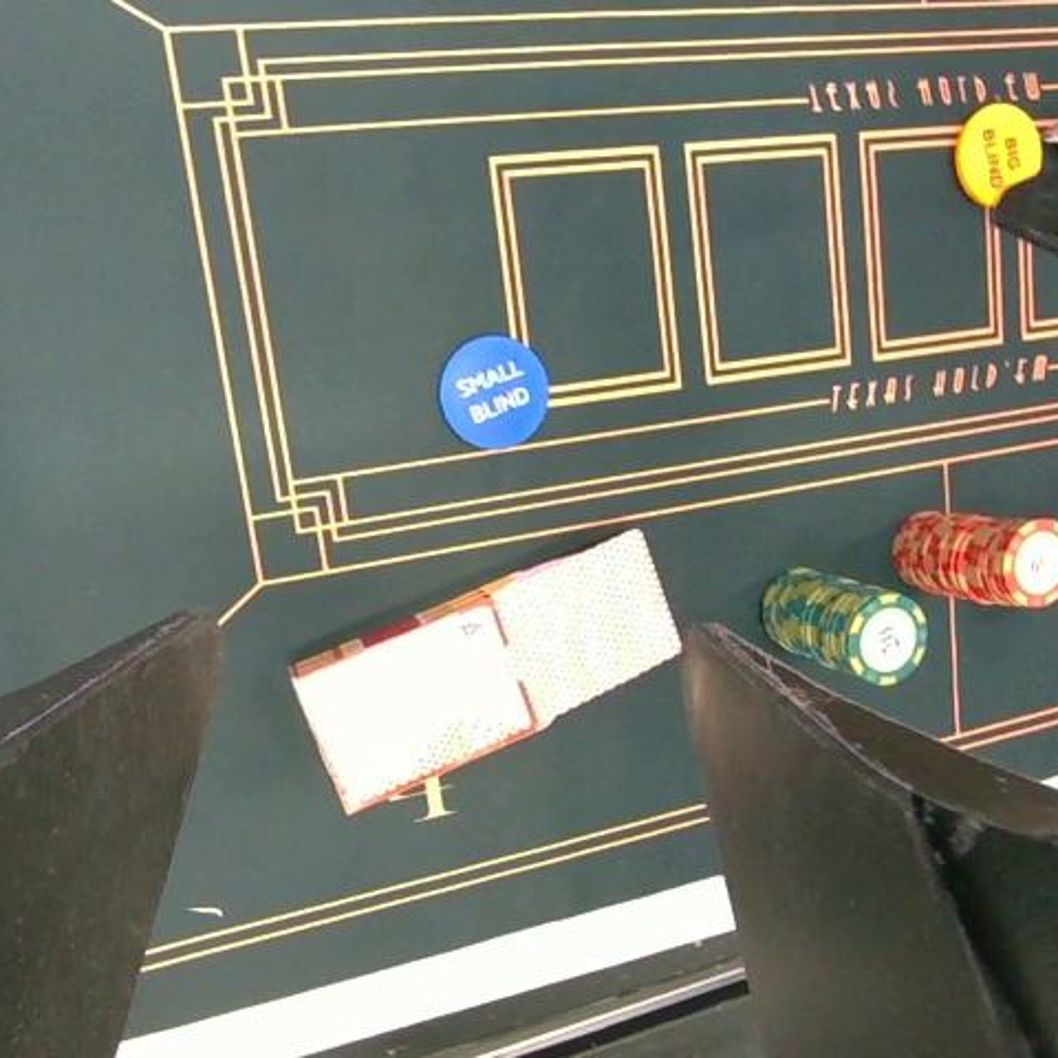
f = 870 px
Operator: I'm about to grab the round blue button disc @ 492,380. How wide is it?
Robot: ~48 mm
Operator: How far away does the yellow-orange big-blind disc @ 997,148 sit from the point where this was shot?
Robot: ~423 mm
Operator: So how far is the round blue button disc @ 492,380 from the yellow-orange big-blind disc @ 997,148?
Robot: ~283 mm
